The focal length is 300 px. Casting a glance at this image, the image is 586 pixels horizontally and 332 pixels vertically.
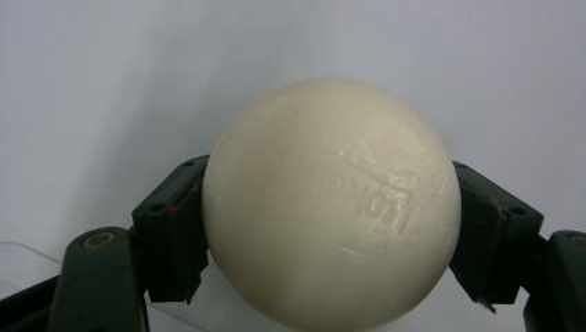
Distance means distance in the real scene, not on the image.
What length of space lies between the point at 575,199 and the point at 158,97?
17.4 cm

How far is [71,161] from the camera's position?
127 mm

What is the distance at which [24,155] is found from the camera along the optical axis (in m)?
0.127

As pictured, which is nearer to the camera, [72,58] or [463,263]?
[463,263]

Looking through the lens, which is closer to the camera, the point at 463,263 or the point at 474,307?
the point at 463,263

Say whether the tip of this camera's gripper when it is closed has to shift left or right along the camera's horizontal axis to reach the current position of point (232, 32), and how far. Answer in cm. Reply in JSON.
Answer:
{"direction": "left", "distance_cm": 3.6}

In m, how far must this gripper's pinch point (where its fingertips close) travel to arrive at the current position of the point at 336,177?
0.047

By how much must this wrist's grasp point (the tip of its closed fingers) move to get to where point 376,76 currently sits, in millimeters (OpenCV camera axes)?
(24, -43, 10)

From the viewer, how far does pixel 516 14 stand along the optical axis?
122mm

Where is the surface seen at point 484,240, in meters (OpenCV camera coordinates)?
(0.046, 0.018, 0.070)

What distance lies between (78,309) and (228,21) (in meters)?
0.115

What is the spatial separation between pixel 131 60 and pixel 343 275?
12.2 cm

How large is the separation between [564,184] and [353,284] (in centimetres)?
11.0

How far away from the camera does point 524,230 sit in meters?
0.065

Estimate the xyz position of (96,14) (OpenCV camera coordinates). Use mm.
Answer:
(-84, -65, 128)

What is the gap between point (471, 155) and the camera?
12.1 centimetres

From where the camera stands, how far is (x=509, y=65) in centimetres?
12.1

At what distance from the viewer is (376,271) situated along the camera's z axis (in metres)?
0.065

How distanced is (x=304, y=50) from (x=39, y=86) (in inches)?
4.53

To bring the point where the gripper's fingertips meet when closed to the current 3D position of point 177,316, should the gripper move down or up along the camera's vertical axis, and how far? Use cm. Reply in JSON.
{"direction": "down", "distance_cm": 5.6}

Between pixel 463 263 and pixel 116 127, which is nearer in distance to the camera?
pixel 463 263

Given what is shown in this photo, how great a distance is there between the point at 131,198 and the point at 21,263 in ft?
0.183

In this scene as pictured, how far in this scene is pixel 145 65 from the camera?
12.7cm

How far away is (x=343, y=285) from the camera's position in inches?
2.57

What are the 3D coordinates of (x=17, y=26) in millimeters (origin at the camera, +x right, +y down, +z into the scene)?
(-119, -60, 129)
